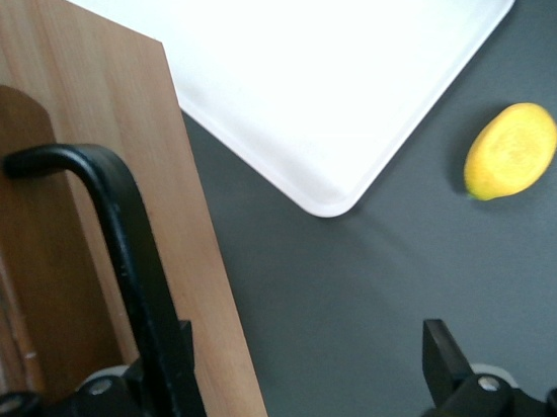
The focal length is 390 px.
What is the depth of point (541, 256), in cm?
34.5
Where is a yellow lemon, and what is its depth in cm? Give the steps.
Pixel: (511, 152)
Endpoints: (470, 194), (550, 114)
Apparent size = sqrt((550 - 470)**2 + (194 - 114)**2) = 113 px
Physical size ~ 8.6 cm
Depth = focal length * physical size / apparent size = 390 * 8.6 / 113 = 29.7 cm
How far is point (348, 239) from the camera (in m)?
0.378
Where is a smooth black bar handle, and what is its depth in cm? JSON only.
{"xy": [108, 181], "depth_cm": 10.6}
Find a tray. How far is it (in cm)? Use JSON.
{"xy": [311, 58], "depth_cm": 35.8}
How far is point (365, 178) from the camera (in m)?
0.362
